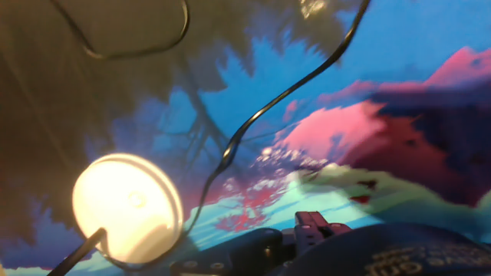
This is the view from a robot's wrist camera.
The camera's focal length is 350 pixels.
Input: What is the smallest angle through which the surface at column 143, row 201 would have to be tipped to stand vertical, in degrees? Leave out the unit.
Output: 82
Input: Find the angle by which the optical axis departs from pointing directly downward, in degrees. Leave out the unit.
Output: 21
